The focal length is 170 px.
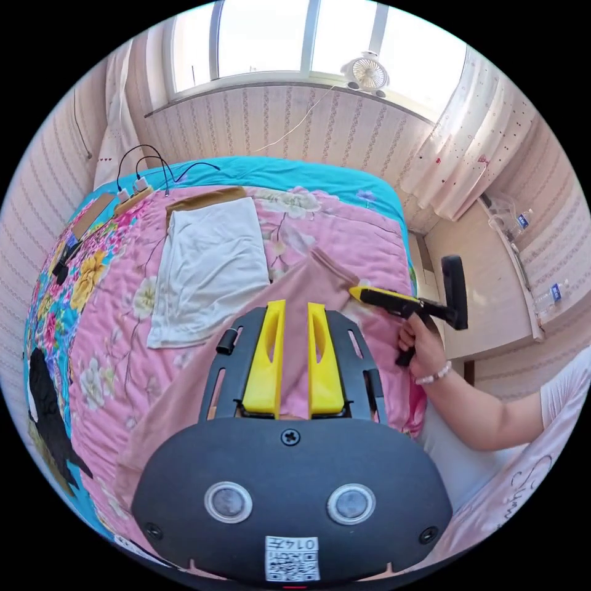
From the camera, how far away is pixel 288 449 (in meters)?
0.041

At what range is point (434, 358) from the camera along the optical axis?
223mm

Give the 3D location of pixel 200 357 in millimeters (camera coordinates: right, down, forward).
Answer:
(-152, 89, 238)

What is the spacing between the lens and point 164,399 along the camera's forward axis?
0.657 feet

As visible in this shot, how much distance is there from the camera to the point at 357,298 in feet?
1.066

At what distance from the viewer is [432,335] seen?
0.778 ft

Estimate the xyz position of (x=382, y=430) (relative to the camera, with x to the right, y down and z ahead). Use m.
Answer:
(0.029, 0.044, 0.045)

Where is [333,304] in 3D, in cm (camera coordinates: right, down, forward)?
(6.8, 0.6, 32.0)

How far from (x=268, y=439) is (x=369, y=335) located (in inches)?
11.94

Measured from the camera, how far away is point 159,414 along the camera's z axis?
0.187 meters

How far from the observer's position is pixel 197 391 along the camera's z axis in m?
0.221

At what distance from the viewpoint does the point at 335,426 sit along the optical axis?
0.047 m

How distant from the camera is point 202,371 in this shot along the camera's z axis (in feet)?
0.767
